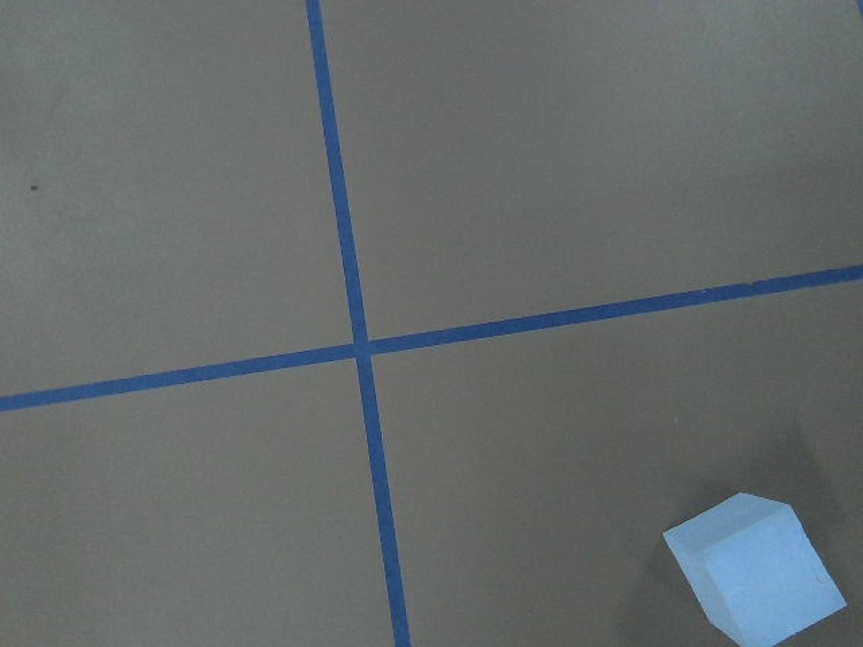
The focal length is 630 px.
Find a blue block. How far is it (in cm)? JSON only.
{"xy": [762, 585], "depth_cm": 33.7}
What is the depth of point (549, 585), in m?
0.404
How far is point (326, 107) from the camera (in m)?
0.447
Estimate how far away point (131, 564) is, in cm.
41.0
